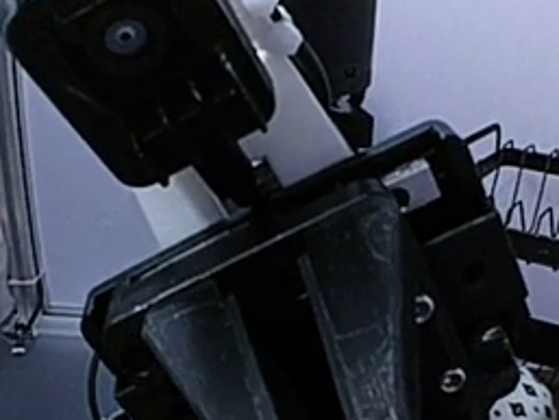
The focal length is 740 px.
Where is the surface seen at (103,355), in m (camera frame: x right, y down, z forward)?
(-0.043, 0.034, 0.173)

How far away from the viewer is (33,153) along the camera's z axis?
2.495 ft

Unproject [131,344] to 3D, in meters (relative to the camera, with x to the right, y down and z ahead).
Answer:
(-0.035, 0.031, 0.167)

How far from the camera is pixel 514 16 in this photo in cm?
67.6

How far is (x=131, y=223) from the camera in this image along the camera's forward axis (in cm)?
78.1

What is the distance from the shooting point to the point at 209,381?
0.452ft

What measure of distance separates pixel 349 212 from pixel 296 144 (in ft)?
0.191

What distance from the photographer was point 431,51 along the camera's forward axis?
69.9cm

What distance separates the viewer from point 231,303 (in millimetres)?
155

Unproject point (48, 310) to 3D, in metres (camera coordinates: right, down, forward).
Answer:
(-0.266, 0.110, 0.818)

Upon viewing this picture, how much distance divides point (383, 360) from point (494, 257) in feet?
0.205

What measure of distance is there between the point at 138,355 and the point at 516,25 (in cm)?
61.2

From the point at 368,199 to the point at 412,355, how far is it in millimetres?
39

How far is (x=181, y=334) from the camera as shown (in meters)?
0.148

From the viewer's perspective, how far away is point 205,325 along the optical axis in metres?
0.149

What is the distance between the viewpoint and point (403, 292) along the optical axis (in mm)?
136
